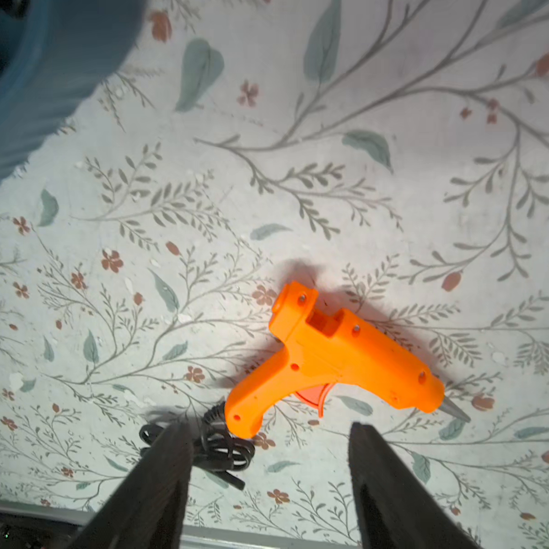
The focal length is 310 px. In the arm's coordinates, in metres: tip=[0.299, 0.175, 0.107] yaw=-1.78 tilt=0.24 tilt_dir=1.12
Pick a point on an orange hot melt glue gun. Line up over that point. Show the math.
Orange hot melt glue gun: pixel (335, 349)
Where the gripper would land: (305, 309)
Gap right in the image ≈ 0.017 m
Gap up in the image ≈ -0.020 m
Image right, in the arm's axes = (cos(yaw), sin(yaw)) = (cos(-1.78), sin(-1.78)) = (-0.208, -0.978)
Image up, in the arm's axes = (-sin(yaw), cos(yaw)) = (0.978, -0.208)
Move = gap right × image right + gap up × image up = 0.017 × (-0.208, -0.978) + (-0.020) × (0.978, -0.208) = (-0.023, -0.012) m
Goal = tip + move = (0.299, 0.175) + (-0.023, -0.012) = (0.276, 0.163) m
Distance to move = √((-0.023)² + (-0.012)²) = 0.026 m
Lined up before the move (within 0.02 m)? 0.026 ≥ 0.02, so no
